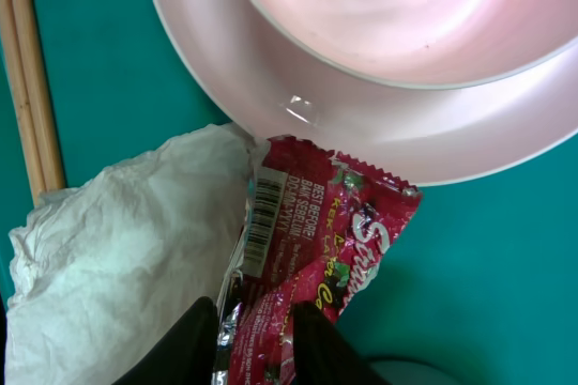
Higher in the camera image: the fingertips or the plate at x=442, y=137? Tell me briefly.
The plate at x=442, y=137 is higher in the camera image.
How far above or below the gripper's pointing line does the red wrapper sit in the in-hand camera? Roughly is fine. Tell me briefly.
Just 2 centimeters up.
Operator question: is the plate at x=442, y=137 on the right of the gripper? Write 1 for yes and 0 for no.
1
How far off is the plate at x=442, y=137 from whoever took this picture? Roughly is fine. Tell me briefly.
13 centimeters, roughly.
